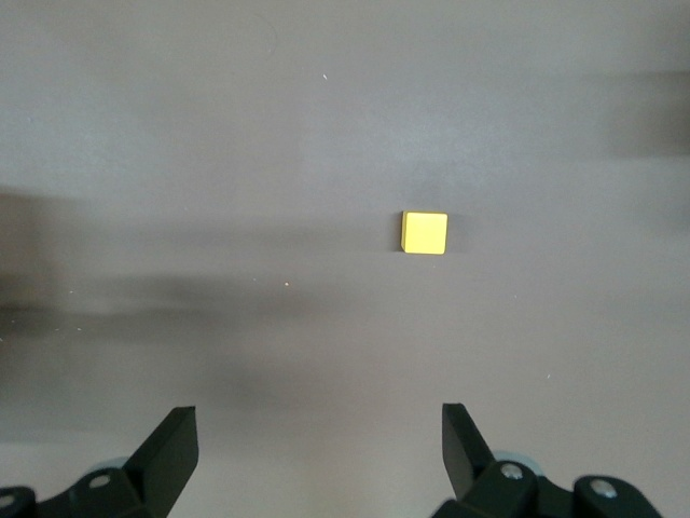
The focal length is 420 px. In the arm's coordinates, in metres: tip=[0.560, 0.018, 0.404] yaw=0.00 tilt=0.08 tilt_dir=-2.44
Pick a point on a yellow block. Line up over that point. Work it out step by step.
Yellow block: pixel (425, 229)
Going straight down, the gripper lands at: (354, 254)
Gap right in the picture ≈ 0.090 m
Gap up in the picture ≈ 0.038 m
Picture right, in the arm's axes = (cos(yaw), sin(yaw)) = (cos(0.00), sin(0.00)) = (1.000, 0.000)
Picture up, in the arm's axes = (-sin(yaw), cos(yaw)) = (0.000, 1.000)
Move = gap right × picture right + gap up × picture up = 0.090 × (1.000, 0.000) + 0.038 × (0.000, 1.000) = (0.090, 0.038) m
Target = tip + move = (0.560, 0.018) + (0.090, 0.038) = (0.650, 0.056) m
Distance to move = √(0.090² + 0.038²) = 0.098 m
Lined up to begin with (within 0.02 m)? 0.098 ≥ 0.02, so no
